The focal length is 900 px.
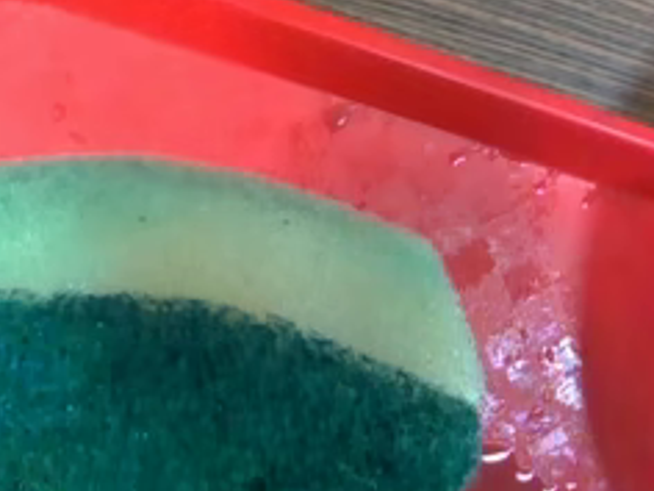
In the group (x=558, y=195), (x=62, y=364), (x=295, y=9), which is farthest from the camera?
(x=558, y=195)

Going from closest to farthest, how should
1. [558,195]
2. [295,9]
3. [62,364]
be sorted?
[62,364] → [295,9] → [558,195]

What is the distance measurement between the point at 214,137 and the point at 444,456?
138 millimetres

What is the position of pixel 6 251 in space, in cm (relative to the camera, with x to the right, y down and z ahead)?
(-2.8, 0.0, 7.5)

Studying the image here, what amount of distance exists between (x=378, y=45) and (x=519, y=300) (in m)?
0.083

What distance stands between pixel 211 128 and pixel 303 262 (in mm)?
133

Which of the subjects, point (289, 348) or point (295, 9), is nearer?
point (289, 348)

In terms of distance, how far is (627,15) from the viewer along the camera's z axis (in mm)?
250

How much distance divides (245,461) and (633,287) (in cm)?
20.2

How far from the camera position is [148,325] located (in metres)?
0.076

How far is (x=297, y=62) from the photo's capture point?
0.209 metres

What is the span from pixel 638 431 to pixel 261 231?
0.219m

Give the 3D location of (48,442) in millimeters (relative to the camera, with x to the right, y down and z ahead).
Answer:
(-25, 18, 77)

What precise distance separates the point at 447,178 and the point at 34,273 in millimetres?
171

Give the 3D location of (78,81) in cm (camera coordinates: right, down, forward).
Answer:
(-5.6, -3.7, 19.7)

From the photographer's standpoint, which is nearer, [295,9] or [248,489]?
[248,489]

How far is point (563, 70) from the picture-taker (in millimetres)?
246

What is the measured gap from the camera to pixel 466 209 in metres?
0.240

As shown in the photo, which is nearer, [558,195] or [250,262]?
[250,262]

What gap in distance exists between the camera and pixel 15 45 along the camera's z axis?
0.190 meters

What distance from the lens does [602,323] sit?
26.2 centimetres

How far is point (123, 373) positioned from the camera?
7.7 centimetres

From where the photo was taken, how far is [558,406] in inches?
10.30
